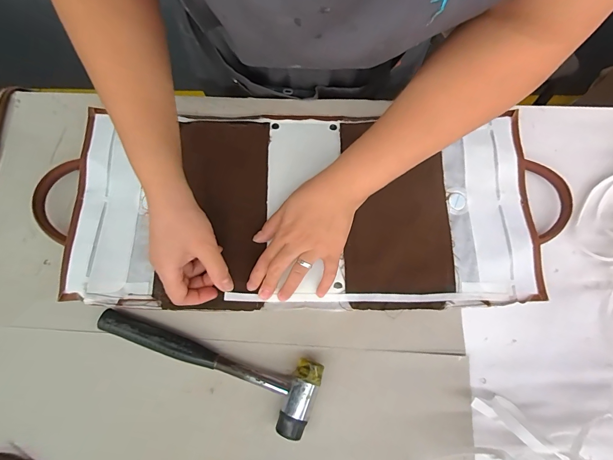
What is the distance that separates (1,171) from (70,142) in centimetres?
8.2

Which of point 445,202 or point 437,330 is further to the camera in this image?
point 445,202

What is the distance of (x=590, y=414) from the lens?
1.071 ft

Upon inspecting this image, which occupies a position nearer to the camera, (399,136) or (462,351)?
(399,136)

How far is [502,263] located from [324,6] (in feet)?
1.07

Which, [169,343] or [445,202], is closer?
[169,343]

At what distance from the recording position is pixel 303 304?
36.6cm

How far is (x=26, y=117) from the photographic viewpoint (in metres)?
0.42

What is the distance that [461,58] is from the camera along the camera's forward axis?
0.26 meters

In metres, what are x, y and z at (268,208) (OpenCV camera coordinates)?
(-0.045, -0.025, 0.394)

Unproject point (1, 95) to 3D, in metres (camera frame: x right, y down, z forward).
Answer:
(-0.388, -0.171, 0.425)

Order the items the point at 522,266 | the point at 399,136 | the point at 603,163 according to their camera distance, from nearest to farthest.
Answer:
the point at 399,136
the point at 522,266
the point at 603,163

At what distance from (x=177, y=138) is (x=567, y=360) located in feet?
1.51

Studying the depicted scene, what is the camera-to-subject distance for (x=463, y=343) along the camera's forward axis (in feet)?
1.18

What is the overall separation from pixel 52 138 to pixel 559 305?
631 mm

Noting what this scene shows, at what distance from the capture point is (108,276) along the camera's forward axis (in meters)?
0.35

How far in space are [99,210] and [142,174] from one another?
12.9 cm

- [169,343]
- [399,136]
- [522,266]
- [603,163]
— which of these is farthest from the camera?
[603,163]

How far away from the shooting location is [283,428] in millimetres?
313

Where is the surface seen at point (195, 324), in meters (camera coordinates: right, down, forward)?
(-0.118, 0.100, 0.353)

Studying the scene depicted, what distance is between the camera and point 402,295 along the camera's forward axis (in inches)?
14.27

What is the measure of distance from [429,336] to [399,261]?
8.4 centimetres

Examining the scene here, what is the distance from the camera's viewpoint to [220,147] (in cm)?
41.0
